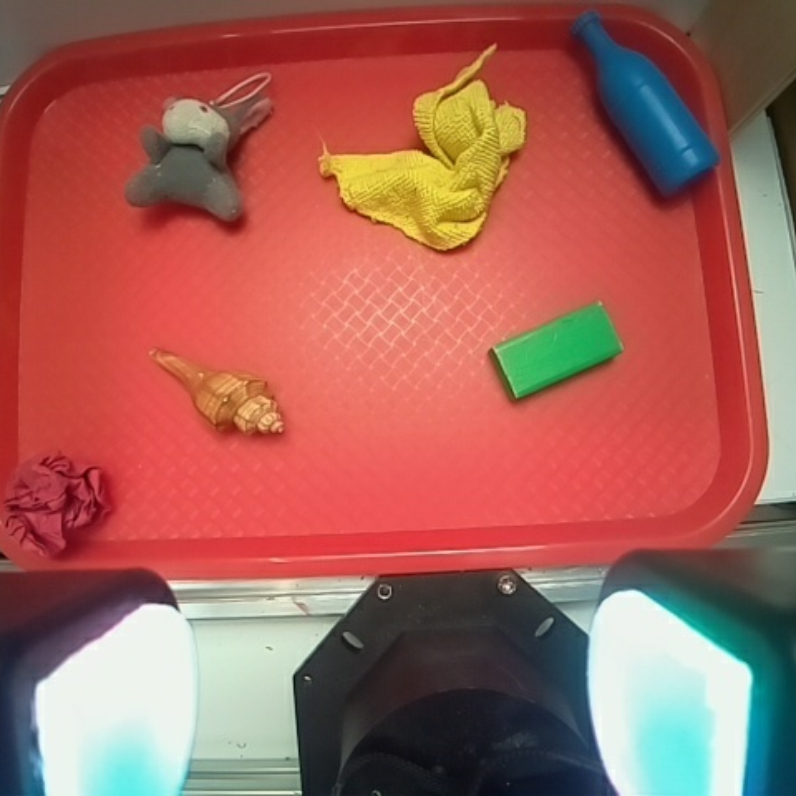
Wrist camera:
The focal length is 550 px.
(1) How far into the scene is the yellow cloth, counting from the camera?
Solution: 11.7 in
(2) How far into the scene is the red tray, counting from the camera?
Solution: 10.7 in
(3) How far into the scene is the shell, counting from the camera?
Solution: 11.0 in
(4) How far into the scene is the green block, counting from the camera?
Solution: 11.0 in
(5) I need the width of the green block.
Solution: 1.2 in
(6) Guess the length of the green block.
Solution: 2.6 in
